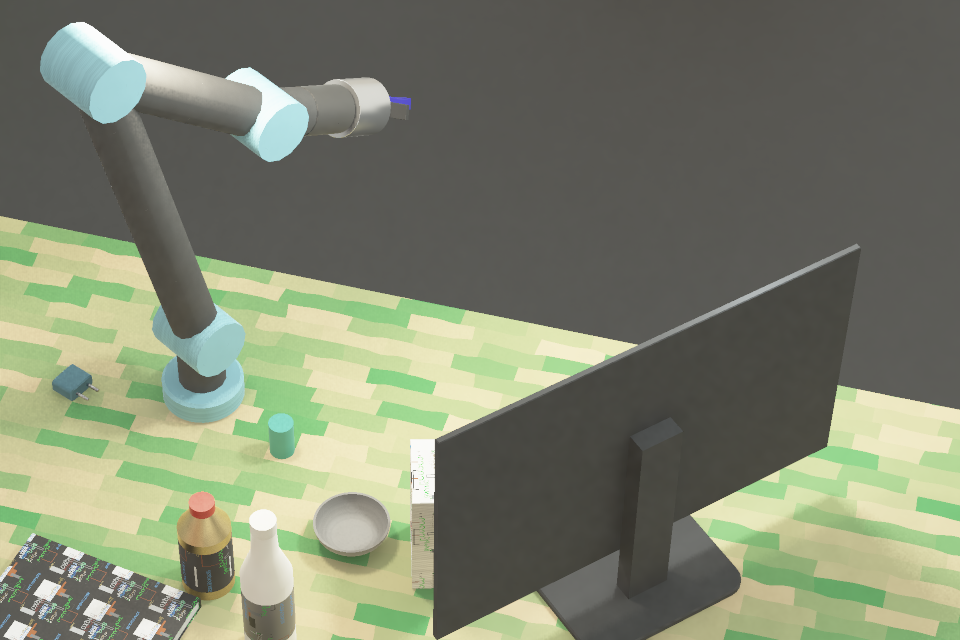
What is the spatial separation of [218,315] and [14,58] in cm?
165.3

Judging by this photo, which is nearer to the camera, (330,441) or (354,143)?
(330,441)

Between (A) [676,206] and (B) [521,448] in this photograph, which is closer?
(B) [521,448]

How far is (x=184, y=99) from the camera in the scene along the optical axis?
9.813 ft

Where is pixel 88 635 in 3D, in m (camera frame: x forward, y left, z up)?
(3.125, 0.453, -0.365)

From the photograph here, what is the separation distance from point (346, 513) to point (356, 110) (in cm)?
48.7

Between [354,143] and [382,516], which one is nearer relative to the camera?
[382,516]

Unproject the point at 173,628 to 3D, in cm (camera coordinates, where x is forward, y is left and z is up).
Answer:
(313.4, 35.6, -35.8)

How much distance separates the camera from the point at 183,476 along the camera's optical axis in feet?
10.873

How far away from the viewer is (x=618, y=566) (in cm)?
317.3

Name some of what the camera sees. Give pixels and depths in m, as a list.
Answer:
- bottle [205, 548]: 3.113 m

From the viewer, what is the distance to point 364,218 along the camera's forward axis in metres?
4.537

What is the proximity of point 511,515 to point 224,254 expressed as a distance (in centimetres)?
160.0

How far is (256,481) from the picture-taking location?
10.862ft

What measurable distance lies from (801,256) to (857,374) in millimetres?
272

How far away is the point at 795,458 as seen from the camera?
324.3 cm

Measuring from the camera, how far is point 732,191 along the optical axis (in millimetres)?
4598

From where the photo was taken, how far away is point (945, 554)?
10.669 feet
